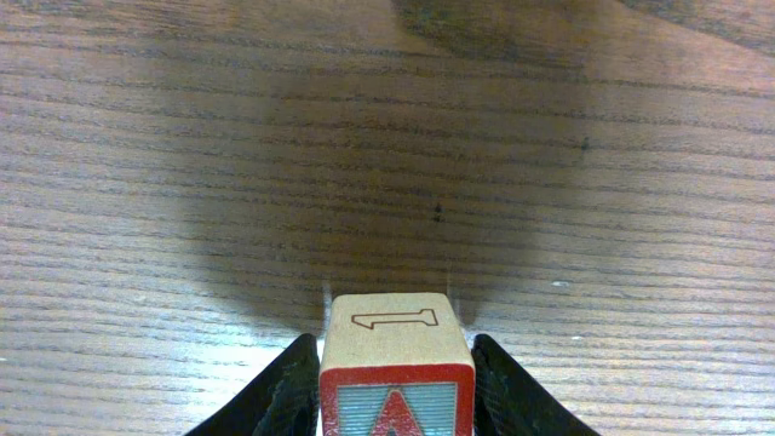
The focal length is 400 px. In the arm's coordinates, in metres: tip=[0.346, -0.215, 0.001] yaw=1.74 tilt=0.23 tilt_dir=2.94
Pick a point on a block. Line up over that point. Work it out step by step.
Block: pixel (396, 368)
Where the gripper would land: (386, 357)
Offset right in the image ≈ 0.000 m
Offset up in the image ≈ 0.012 m (measured in the arm's xy plane; from this camera angle, the point appears below the landing spot)
Image right, in the arm's axes = (cos(yaw), sin(yaw)) = (cos(1.74), sin(1.74)) = (-0.168, 0.986)
Image up, in the arm's axes = (-sin(yaw), cos(yaw)) = (-0.986, -0.168)
Move = offset right × image right + offset up × image up = 0.000 × (-0.168, 0.986) + 0.012 × (-0.986, -0.168) = (-0.012, -0.002) m
Target = tip + move = (0.346, -0.215) + (-0.012, -0.002) = (0.334, -0.217) m
Distance to move = √((-0.012)² + (-0.002)²) = 0.012 m
Already lined up (within 0.02 m)? 0.012 < 0.02, so yes
